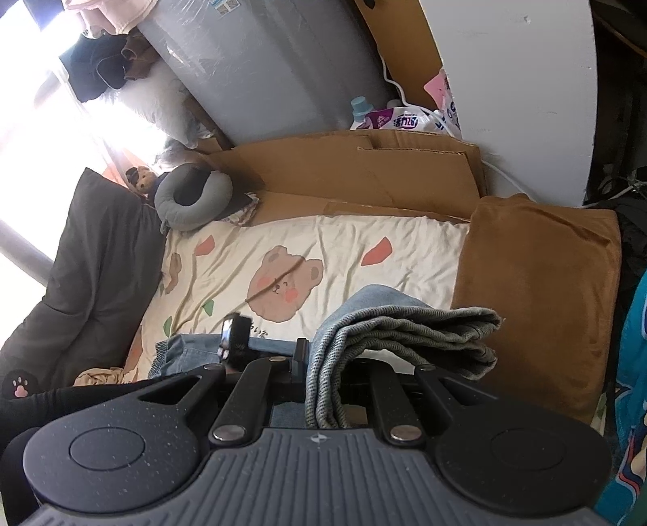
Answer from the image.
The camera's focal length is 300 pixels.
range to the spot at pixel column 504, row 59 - 267 mm
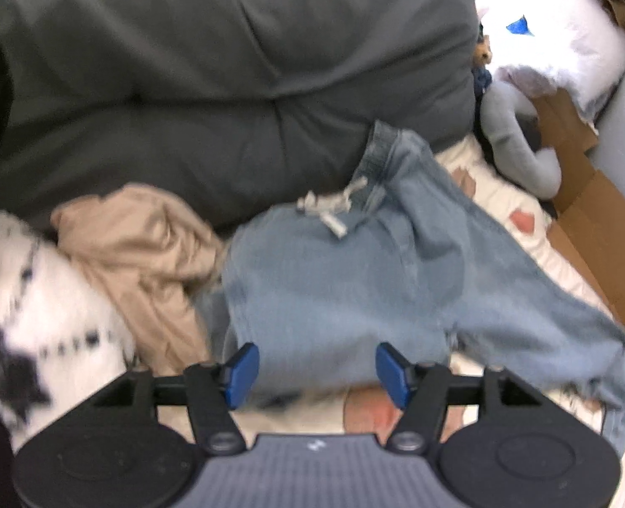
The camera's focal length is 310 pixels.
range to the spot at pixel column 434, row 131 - 536 mm
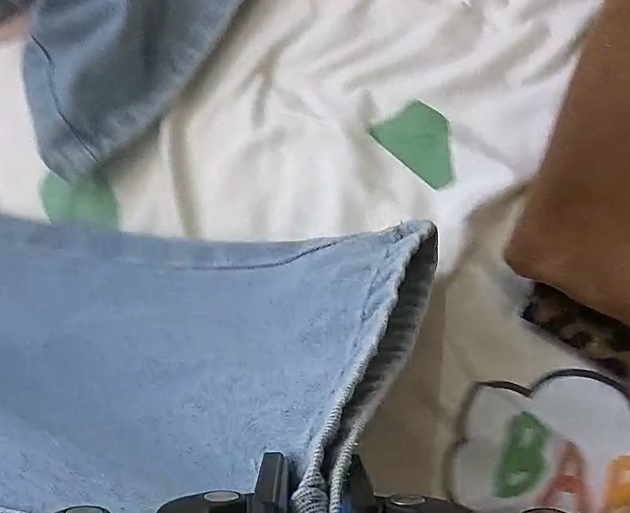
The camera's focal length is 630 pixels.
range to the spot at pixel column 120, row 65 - 357 mm
